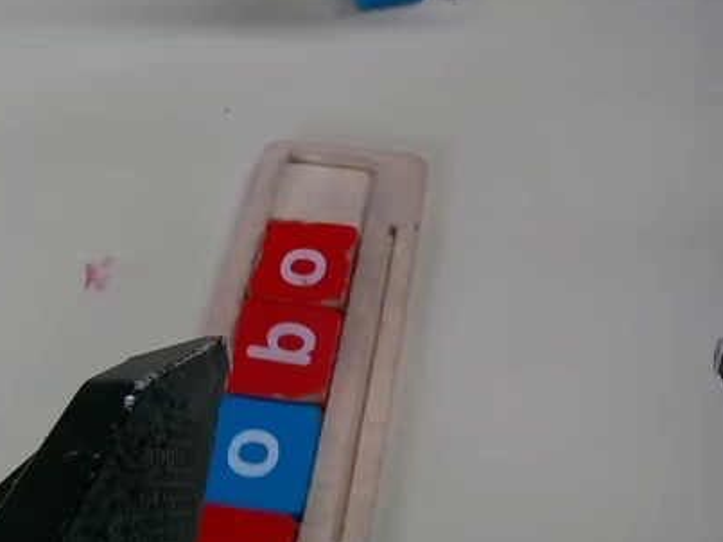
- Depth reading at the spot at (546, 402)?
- I'd say 0.204 meters.
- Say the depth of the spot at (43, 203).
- 0.246 meters or so.
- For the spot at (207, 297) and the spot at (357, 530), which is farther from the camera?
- The spot at (207, 297) sits farther back.
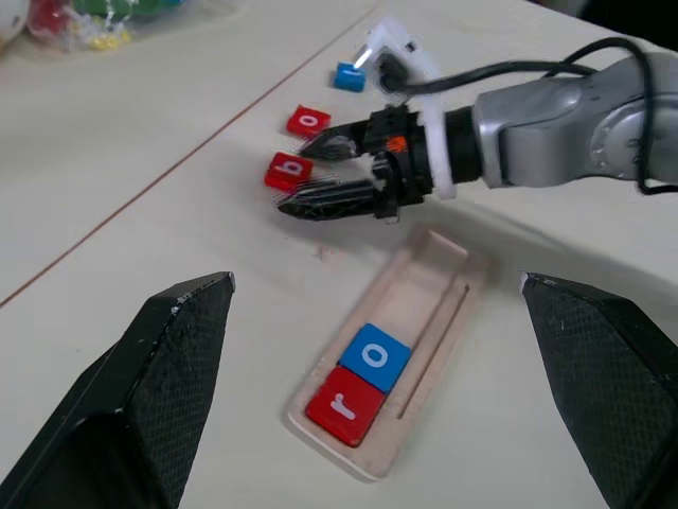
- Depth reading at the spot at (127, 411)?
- I'd say 0.057 meters.
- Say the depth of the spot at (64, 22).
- 0.336 meters or so.
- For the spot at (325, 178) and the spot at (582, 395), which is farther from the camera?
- The spot at (325, 178) sits farther back.
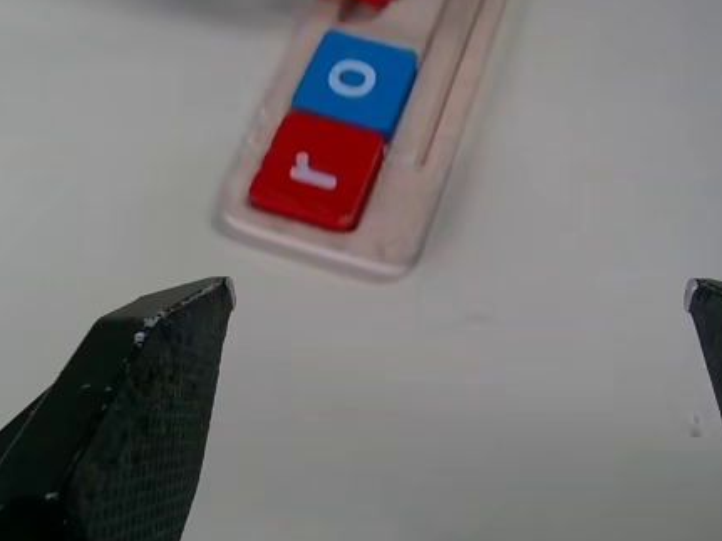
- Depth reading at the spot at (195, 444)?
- I'd say 0.086 meters.
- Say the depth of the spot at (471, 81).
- 0.197 meters or so.
